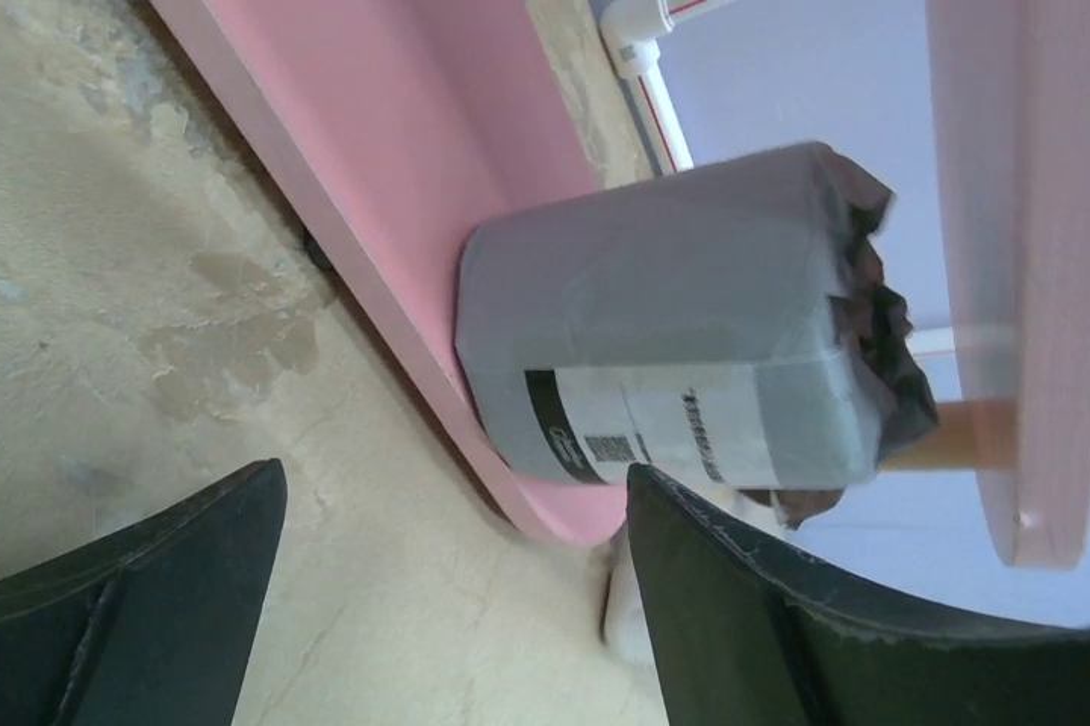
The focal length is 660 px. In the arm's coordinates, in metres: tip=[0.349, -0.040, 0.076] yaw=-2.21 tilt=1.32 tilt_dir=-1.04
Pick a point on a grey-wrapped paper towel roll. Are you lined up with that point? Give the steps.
Grey-wrapped paper towel roll: at (683, 328)
Going straight down, the gripper lands at: (256, 485)
Error right in the picture ≈ 0.048 m
Error up in the picture ≈ 0.041 m
Picture right, in the arm's axes = (cos(yaw), sin(yaw)) = (cos(-2.21), sin(-2.21)) = (-0.597, -0.803)
Picture up, in the arm's axes = (-sin(yaw), cos(yaw)) = (0.803, -0.597)
Move = error right · picture right + error up · picture up = 0.048 · (-0.597, -0.803) + 0.041 · (0.803, -0.597) = (0.004, -0.063) m
New position = tip + move = (0.349, -0.040) + (0.004, -0.063) = (0.353, -0.103) m
Distance to move = √(0.004² + (-0.063)²) = 0.063 m
Lined up (within 0.02 m)? 0.063 ≥ 0.02, so no
